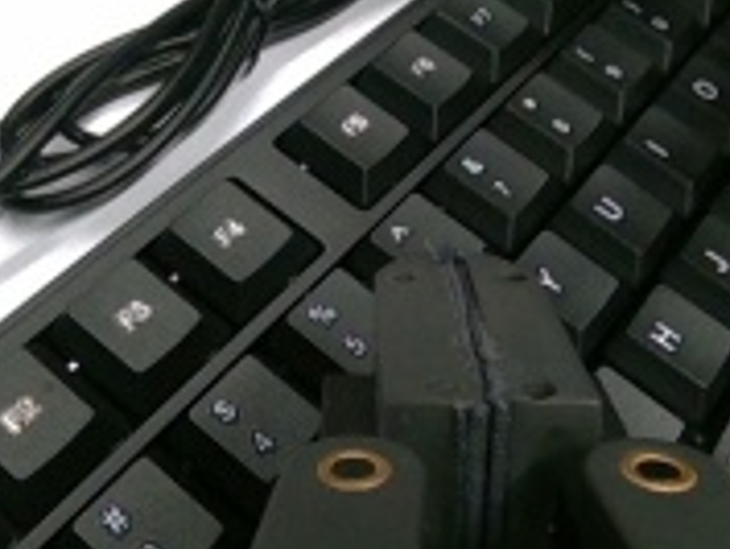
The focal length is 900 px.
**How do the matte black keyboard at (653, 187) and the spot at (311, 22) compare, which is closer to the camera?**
The matte black keyboard at (653, 187)

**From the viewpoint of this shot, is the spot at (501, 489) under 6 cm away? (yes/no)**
No

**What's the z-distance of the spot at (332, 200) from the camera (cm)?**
14.1 cm

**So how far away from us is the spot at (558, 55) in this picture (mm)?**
164 mm

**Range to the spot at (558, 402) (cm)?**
7.7 cm

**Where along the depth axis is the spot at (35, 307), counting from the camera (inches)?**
4.9 in

